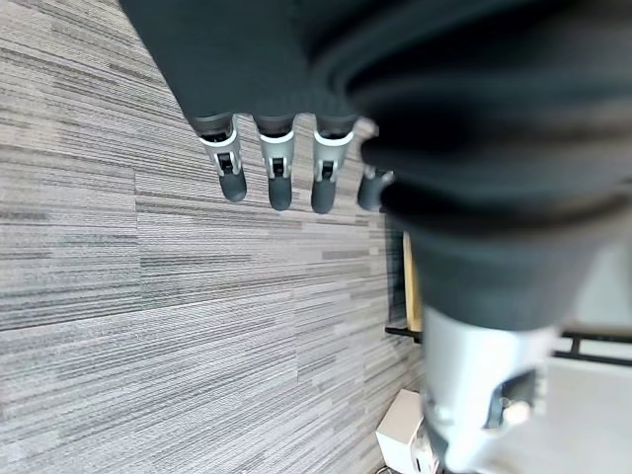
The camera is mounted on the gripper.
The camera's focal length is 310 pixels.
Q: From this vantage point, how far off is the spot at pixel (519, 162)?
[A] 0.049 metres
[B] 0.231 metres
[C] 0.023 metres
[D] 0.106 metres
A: A
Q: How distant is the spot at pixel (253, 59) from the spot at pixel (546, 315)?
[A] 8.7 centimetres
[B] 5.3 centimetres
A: A
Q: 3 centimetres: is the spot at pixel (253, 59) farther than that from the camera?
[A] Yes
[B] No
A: A
